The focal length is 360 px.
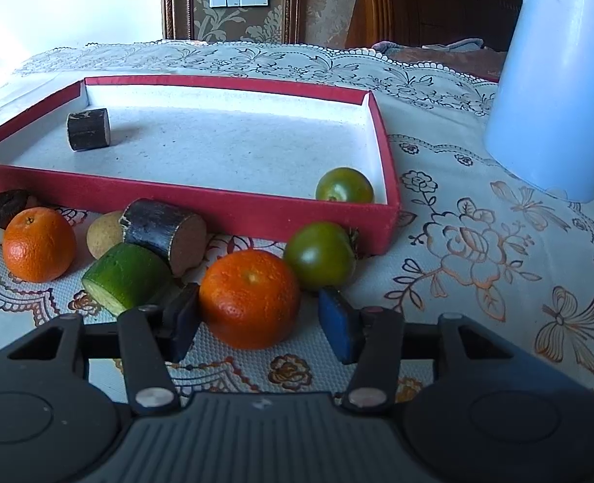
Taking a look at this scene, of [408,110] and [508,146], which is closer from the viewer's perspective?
[508,146]

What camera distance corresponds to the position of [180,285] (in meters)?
0.170

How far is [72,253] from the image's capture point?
167 millimetres

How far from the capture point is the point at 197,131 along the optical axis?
0.299 meters

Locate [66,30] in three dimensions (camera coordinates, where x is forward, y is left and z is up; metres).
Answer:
(0.682, 0.592, 0.538)

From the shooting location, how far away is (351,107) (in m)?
0.326

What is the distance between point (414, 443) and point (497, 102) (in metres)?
0.367

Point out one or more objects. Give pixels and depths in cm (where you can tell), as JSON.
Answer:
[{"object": "white floor", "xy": [207, 148], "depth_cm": 27.7}, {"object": "round orange mandarin", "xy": [39, 243], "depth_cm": 14.8}, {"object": "pale blue plastic electric kettle", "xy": [564, 90]}, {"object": "green tomato", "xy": [343, 185], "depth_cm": 20.1}, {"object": "green cut chunk", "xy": [126, 275], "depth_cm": 14.3}, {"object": "yellowish small fruit", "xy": [104, 234], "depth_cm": 16.8}]

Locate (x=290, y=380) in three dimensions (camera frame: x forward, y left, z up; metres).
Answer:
(0.143, 0.002, -0.058)

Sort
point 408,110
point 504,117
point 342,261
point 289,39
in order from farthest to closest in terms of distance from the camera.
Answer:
point 289,39, point 408,110, point 504,117, point 342,261

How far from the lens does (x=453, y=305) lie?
178 millimetres

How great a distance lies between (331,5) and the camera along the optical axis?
1.029m

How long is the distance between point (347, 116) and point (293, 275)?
0.227 metres

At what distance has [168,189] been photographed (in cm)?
17.9

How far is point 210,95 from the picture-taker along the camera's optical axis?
0.332m

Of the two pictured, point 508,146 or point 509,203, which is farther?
point 508,146

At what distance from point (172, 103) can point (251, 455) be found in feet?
1.185

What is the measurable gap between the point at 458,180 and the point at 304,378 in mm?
210
